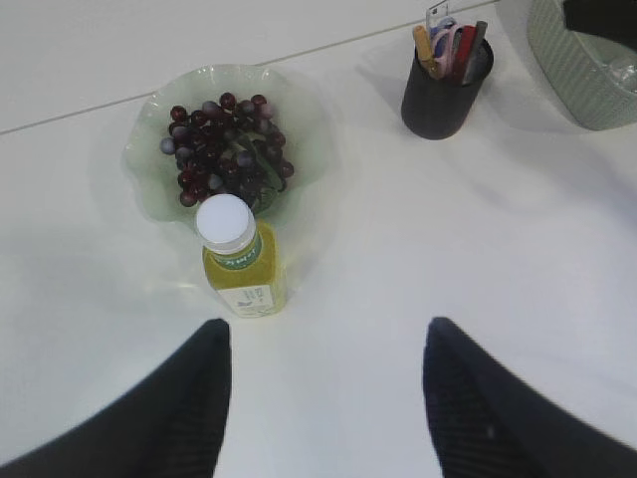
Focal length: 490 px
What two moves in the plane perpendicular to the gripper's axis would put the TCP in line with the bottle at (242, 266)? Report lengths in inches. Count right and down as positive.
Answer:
(-2.5, 3.8)
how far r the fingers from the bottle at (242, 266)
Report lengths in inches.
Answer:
10.6
